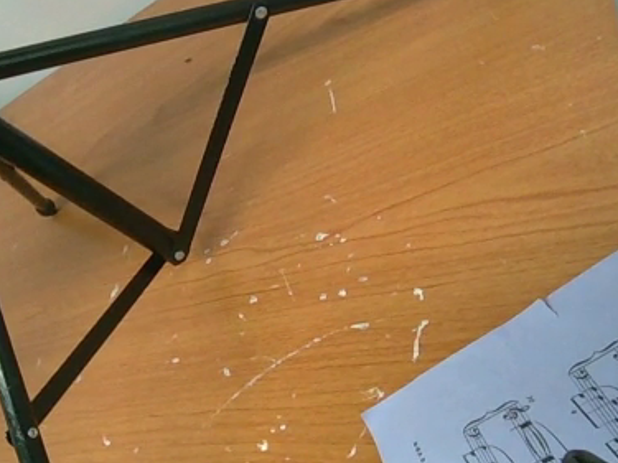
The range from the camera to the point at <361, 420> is 30.8 centimetres.
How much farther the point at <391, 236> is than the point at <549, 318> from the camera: 7.6 centimetres.
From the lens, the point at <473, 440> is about 26.6 centimetres away.
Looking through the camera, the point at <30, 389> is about 49.4 centimetres away.
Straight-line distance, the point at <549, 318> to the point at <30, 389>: 40.0 centimetres.
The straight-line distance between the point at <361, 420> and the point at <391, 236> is 9.8 centimetres.
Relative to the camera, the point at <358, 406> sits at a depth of 31.2 centimetres.
